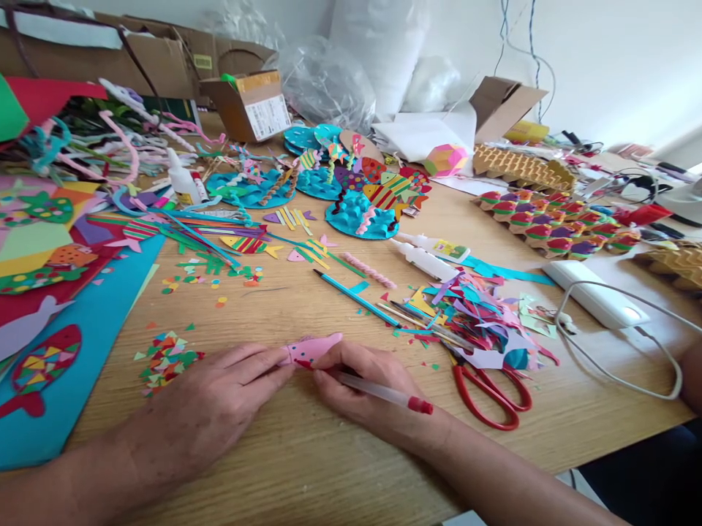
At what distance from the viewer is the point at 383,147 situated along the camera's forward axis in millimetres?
645

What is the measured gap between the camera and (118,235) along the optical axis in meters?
0.248

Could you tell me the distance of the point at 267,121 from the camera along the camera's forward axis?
1.540 ft

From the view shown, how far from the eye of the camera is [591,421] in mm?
274

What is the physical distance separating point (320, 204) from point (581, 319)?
0.481 metres

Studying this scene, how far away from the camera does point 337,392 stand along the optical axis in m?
0.175

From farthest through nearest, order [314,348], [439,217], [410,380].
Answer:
[439,217]
[314,348]
[410,380]

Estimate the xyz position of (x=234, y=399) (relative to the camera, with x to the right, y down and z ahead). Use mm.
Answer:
(-76, 118, 142)

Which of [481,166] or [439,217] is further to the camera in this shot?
[481,166]

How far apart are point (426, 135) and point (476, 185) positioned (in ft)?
0.795

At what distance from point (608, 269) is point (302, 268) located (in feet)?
2.047

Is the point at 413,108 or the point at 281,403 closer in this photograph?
the point at 281,403

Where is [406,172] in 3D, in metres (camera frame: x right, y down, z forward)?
(0.087, -0.195, 0.382)

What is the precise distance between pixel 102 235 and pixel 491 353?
0.482 m

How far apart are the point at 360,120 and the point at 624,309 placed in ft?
2.522

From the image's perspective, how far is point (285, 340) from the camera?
23.4 centimetres

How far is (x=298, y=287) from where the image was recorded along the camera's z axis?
282 millimetres

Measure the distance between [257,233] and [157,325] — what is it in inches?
7.35

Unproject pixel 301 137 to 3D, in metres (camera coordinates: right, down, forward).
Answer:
(-0.120, -0.393, 0.526)

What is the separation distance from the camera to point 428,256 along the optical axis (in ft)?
1.138

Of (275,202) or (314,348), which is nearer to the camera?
(314,348)

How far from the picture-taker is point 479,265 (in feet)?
1.325

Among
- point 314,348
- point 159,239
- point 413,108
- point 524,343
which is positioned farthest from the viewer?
point 413,108
